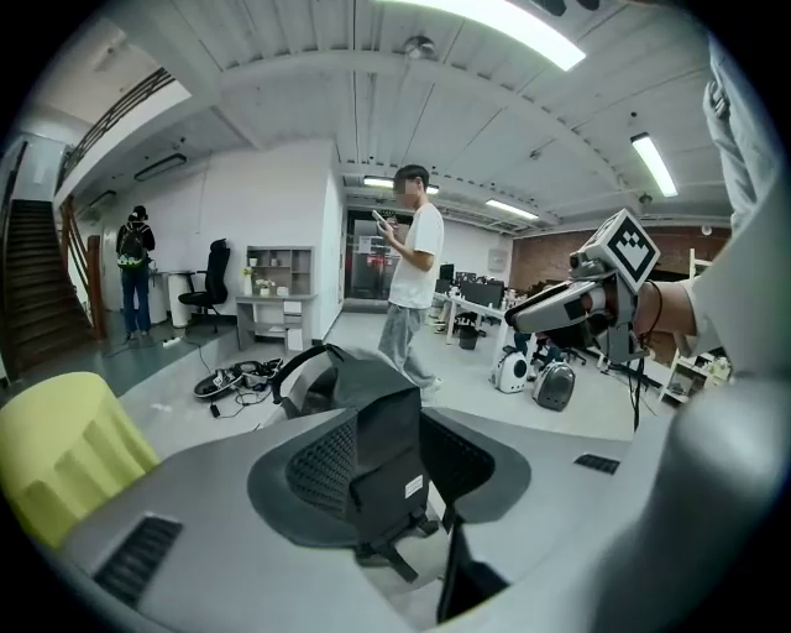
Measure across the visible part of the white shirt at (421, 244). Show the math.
Actual size ≈ 58.3 cm
Endpoints: (408, 307), (430, 204)
Size in pixels = sqrt((430 - 408)^2 + (307 - 204)^2) = 105 px
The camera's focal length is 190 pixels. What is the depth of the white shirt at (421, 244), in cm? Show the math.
Distance from the camera = focal length * actual size / size in pixels = 190 * 58.3 / 105 = 105.5 cm
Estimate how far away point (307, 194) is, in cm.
199.6
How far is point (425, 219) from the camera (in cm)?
89.6
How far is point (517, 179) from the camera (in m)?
2.383
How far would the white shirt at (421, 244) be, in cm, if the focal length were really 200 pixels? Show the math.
Distance from the camera = focal length * actual size / size in pixels = 200 * 58.3 / 105 = 111.0 cm
